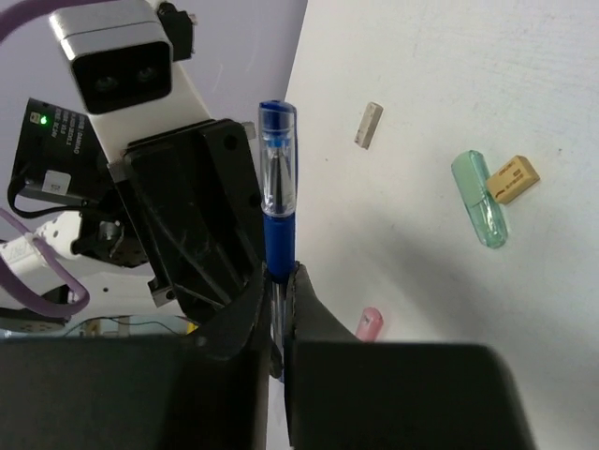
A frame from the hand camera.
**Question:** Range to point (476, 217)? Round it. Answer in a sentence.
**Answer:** Point (476, 217) sits about 30 cm away.

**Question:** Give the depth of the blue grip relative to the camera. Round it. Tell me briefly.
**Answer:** Somewhere near 12 cm.

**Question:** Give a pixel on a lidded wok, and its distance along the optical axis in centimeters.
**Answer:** I can't answer that: there isn't a lidded wok in the photo.

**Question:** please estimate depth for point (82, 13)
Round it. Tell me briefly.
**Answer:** 14 cm.

